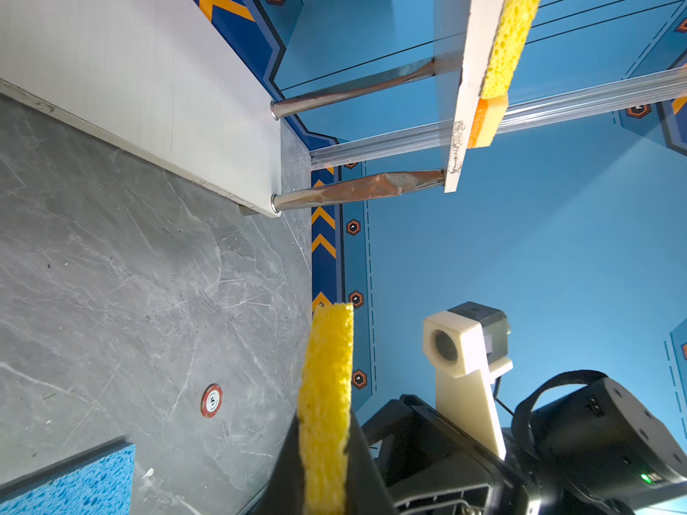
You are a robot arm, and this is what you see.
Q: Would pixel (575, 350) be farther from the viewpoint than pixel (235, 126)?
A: yep
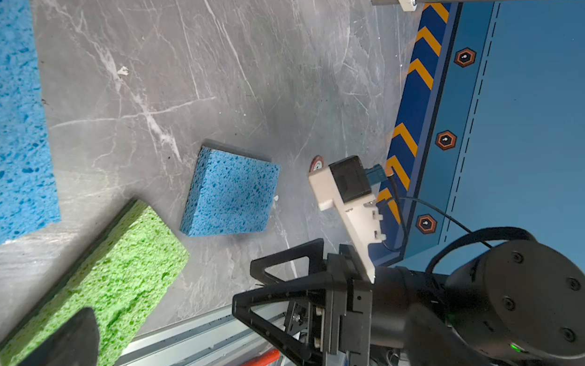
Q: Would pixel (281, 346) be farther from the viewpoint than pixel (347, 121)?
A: nope
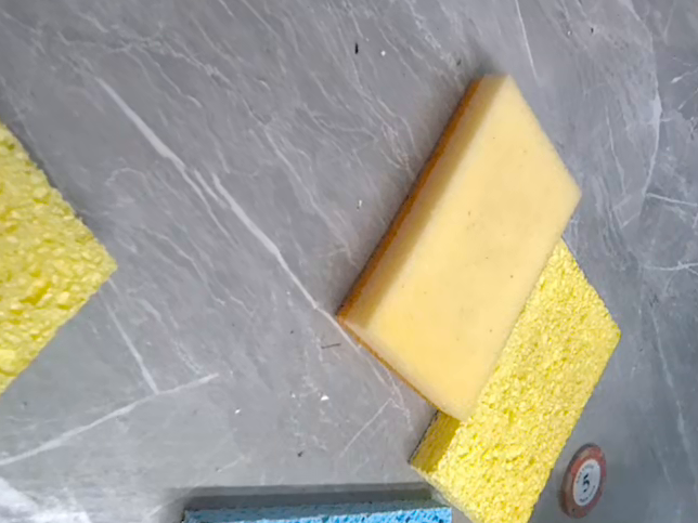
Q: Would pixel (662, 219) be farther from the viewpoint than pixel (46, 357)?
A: yep
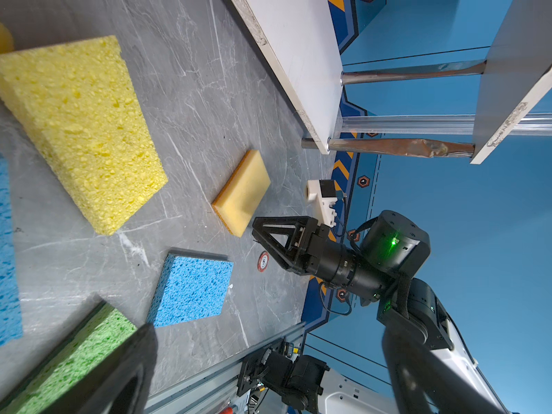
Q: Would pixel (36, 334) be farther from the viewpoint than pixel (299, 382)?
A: nope
